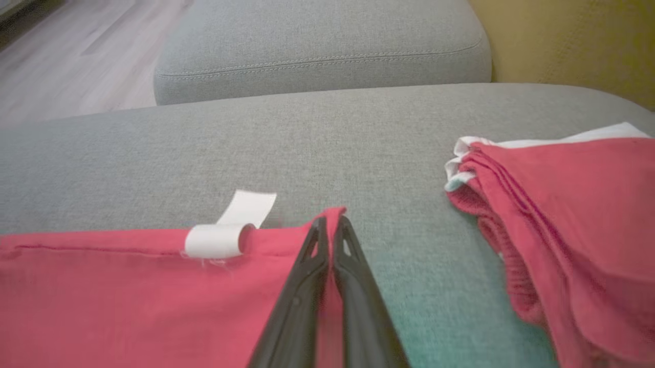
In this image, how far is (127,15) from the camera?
1449mm

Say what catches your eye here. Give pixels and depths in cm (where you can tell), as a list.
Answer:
- red hem (130, 240)
- cushion (570, 44): 28.8 cm

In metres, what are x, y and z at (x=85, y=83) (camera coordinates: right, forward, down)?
(-1.070, 1.059, -0.533)

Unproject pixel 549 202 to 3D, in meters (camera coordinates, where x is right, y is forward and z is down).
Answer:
(0.098, 0.109, -0.001)

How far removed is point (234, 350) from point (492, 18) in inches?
21.20

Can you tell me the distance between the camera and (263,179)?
0.18 m

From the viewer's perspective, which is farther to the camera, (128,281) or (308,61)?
(308,61)

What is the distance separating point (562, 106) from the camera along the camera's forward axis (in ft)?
0.74

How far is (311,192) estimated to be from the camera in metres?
0.17

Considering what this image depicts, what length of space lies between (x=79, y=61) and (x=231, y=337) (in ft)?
5.87

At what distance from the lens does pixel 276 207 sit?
16.7cm

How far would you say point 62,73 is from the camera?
1143 millimetres

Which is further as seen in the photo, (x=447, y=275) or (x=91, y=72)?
(x=91, y=72)

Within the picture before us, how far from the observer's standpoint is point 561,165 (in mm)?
140

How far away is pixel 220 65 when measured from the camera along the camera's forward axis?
364 mm

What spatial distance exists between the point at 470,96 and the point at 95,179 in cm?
33.9

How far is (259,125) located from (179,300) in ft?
0.52

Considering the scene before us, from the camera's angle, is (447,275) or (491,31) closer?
(447,275)
